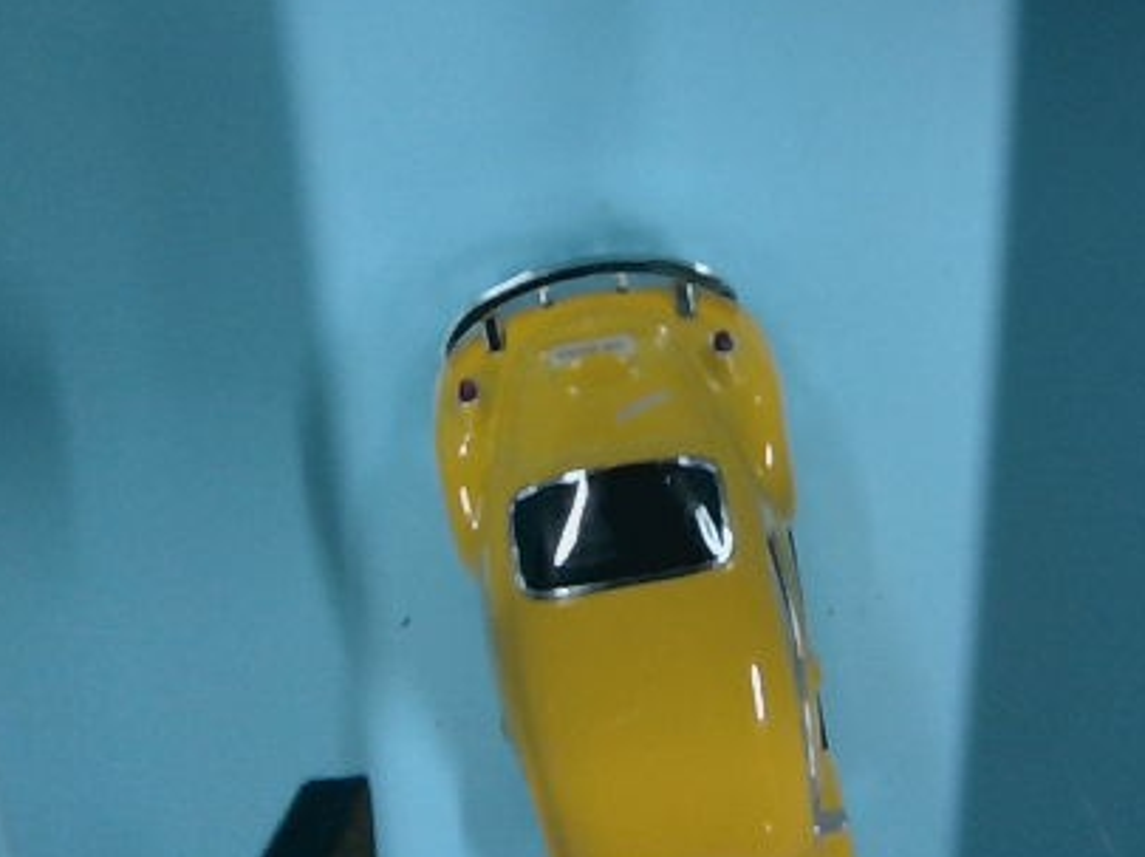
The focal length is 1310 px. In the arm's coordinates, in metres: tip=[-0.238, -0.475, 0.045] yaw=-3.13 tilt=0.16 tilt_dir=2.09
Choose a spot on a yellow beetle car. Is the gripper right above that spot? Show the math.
Yellow beetle car: pixel (609, 405)
Where the gripper would land: (755, 767)
Gap right in the image ≈ -0.016 m
Gap up in the image ≈ 0.044 m
Image right, in the arm's axes = (cos(yaw), sin(yaw)) = (cos(-3.13), sin(-3.13)) = (-1.000, -0.012)
Image up, in the arm's axes = (-sin(yaw), cos(yaw)) = (0.012, -1.000)
Move = gap right * image right + gap up * image up = -0.016 * (-1.000, -0.012) + 0.044 * (0.012, -1.000) = (0.017, -0.044) m
Goal = tip + move = (-0.238, -0.475) + (0.017, -0.044) = (-0.221, -0.519) m
Distance to move = sqrt(0.017^2 + (-0.044)^2) = 0.047 m
Lined up (within 0.02 m)? 0.047 >= 0.02, so no
